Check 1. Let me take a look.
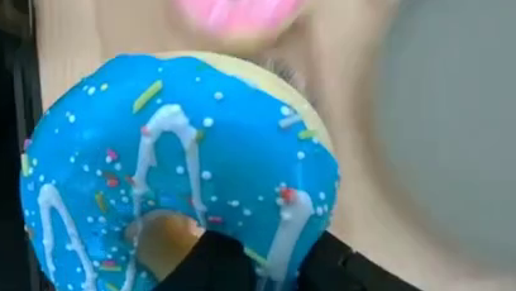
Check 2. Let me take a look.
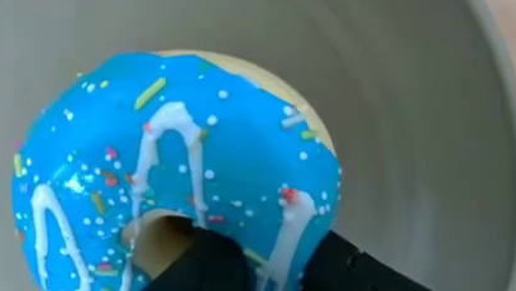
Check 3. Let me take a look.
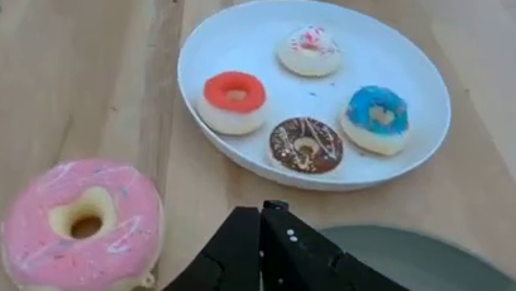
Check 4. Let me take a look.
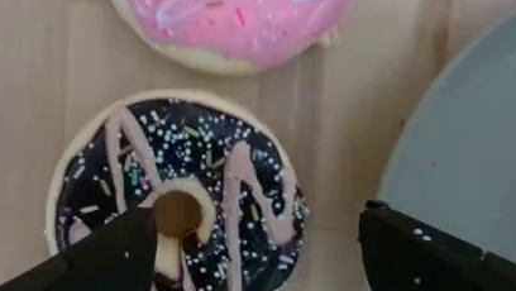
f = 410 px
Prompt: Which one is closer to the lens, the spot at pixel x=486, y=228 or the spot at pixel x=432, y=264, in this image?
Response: The spot at pixel x=432, y=264 is the nearer one.

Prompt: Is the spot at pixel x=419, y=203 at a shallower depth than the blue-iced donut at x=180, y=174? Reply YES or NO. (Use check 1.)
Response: NO

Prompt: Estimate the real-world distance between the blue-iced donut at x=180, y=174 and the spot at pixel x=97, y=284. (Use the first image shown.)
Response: Estimated: 36 mm.

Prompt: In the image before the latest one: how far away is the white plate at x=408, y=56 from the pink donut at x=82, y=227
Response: It's about 267 mm.

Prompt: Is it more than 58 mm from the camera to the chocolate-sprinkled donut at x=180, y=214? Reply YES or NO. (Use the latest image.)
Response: YES

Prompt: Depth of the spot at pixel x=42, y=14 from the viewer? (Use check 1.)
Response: 274 mm from the camera.

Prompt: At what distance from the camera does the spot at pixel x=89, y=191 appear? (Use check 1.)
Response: It's 81 mm away.

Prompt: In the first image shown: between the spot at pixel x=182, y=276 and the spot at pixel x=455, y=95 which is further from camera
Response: The spot at pixel x=455, y=95, I'd say.

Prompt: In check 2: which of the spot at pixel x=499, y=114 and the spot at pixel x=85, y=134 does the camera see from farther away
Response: The farther one is the spot at pixel x=499, y=114.

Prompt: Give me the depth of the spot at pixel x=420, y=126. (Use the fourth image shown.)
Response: Roughly 142 mm from the viewpoint.

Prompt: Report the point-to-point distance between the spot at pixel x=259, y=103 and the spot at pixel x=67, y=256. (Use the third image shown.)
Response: I get 148 mm.

